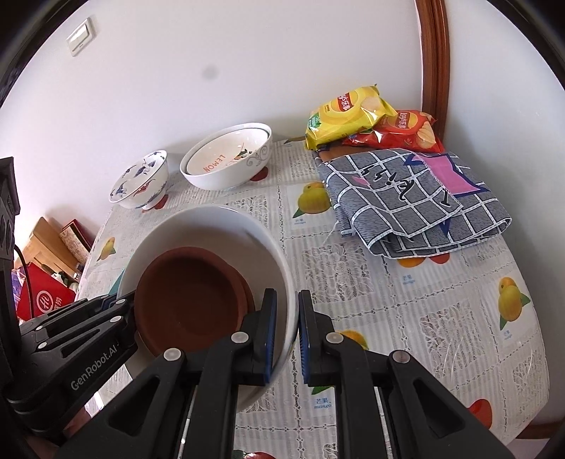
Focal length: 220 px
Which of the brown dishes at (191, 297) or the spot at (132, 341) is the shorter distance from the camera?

The spot at (132, 341) sits closer.

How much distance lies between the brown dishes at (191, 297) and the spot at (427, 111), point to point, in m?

Close to 0.655 m.

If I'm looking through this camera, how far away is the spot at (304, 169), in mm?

395 mm from the camera.

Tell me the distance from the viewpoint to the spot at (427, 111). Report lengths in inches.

Looks like 16.5 in.

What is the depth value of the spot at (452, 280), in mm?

That's 213 mm.

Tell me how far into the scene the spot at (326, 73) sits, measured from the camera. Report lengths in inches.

The camera is 15.1 in from the spot at (326, 73).

